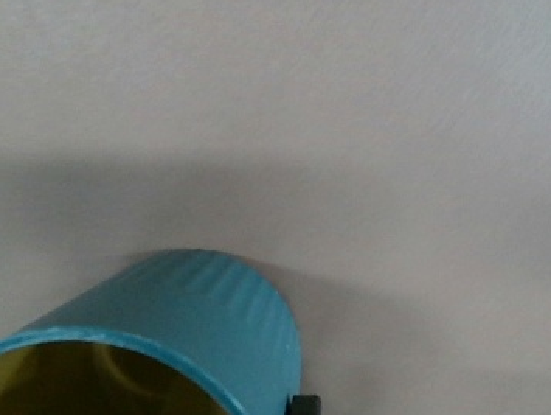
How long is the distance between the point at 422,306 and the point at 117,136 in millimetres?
118

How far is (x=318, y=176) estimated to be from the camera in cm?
19.9

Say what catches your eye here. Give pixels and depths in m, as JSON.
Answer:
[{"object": "cup", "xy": [159, 348], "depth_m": 0.124}]

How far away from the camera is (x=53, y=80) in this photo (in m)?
0.207

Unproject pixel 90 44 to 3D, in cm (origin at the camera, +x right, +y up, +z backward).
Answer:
(-6.0, 5.4, -20.3)

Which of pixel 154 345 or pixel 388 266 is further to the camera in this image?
pixel 388 266

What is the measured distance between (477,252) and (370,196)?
1.59 inches

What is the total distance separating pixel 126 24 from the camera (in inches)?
7.89

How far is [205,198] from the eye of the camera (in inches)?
8.09

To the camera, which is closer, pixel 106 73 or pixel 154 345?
pixel 154 345

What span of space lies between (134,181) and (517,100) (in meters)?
0.129

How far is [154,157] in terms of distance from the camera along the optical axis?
20.6 centimetres

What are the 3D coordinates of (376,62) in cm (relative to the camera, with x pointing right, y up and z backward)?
(3.3, 4.6, -19.1)

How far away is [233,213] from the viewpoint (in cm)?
20.5

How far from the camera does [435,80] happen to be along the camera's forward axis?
0.189 meters

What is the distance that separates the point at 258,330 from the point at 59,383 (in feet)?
0.235

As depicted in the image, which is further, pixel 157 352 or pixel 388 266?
pixel 388 266

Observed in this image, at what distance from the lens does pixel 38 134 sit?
8.29 inches
